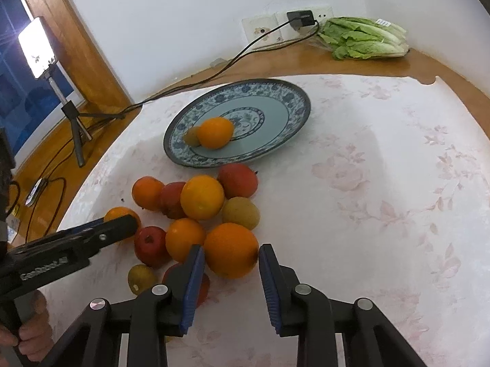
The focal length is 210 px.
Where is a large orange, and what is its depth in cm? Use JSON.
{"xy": [231, 246], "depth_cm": 11.9}
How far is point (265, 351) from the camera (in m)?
0.10
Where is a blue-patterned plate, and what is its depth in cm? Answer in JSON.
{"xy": [267, 111], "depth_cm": 23.3}
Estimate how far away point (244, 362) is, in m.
0.10
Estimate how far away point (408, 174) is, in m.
0.13
